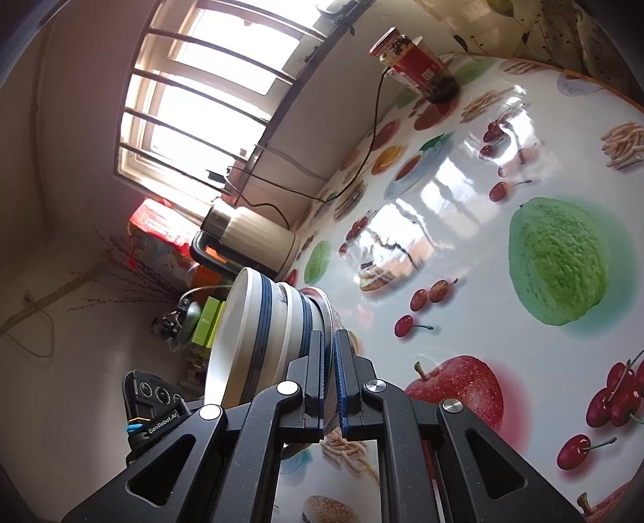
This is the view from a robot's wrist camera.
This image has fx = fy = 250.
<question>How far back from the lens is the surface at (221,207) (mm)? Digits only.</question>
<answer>547</answer>
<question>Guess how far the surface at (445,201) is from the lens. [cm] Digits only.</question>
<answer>21.3</answer>
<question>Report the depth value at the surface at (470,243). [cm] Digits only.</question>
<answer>16.8</answer>
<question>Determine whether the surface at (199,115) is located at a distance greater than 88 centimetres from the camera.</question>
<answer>No</answer>
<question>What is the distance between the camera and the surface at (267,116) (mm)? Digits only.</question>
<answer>578</answer>
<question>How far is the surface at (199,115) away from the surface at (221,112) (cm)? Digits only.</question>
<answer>8.0</answer>
